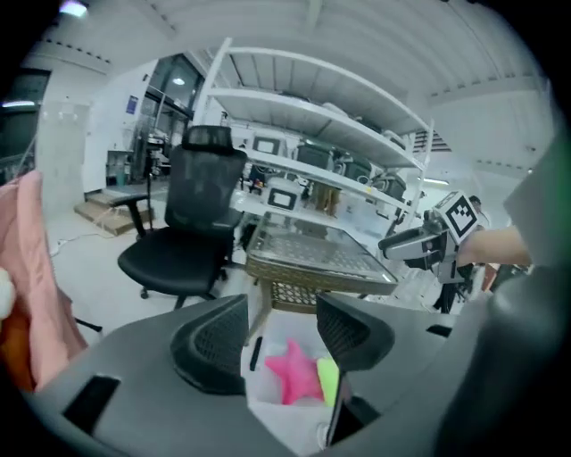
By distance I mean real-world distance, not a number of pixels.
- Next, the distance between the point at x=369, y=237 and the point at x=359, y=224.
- 17.5 centimetres
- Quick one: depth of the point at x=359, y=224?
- 126.2 centimetres
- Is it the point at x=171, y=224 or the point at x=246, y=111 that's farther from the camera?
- the point at x=246, y=111
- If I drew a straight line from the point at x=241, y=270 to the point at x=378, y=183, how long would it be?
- 152.7 centimetres
